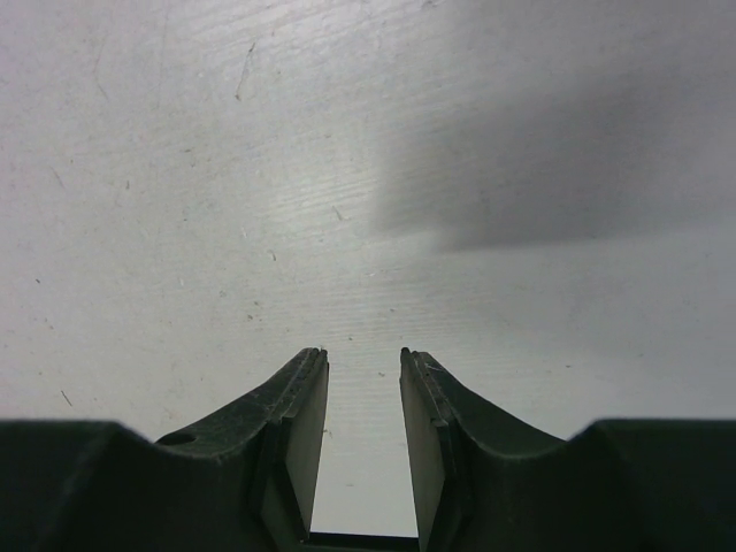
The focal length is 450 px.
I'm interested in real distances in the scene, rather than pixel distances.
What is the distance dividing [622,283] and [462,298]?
2.47 inches

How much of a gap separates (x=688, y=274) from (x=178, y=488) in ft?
0.622

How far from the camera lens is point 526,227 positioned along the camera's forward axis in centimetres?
17.4

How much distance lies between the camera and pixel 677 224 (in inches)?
6.35

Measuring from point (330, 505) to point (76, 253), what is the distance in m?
0.220

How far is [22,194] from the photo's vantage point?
0.216 metres

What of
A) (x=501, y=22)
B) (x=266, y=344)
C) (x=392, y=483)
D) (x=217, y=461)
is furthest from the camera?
(x=392, y=483)

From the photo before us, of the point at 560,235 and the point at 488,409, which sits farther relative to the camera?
the point at 560,235

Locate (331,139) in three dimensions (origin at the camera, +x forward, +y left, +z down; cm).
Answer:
(17.2, 1.3, -5.1)

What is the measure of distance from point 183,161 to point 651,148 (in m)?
0.177

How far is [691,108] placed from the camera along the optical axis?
142 mm

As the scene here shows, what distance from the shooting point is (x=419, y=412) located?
4.33 inches

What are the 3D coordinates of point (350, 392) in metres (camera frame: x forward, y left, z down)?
(0.242, 0.008, 0.063)

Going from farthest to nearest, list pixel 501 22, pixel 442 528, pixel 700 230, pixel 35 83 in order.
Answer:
pixel 35 83, pixel 700 230, pixel 501 22, pixel 442 528

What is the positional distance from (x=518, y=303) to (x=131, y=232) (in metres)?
0.181

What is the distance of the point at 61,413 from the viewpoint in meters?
0.313

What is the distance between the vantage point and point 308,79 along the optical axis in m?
0.161

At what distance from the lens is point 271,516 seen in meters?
0.074

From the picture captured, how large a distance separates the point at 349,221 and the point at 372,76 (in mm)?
57

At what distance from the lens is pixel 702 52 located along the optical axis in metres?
0.134

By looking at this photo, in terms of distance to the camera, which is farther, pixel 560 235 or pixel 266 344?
pixel 266 344

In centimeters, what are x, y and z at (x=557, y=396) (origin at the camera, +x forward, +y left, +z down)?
(21.4, -9.1, 5.8)

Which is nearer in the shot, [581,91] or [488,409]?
[488,409]
